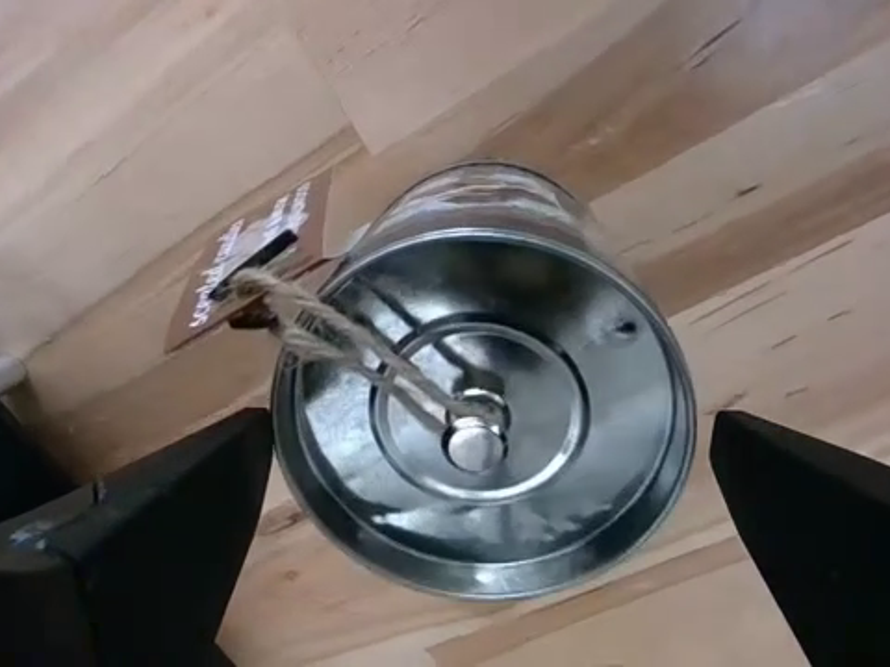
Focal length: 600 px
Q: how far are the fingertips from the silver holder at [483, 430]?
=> Roughly 0.3 inches
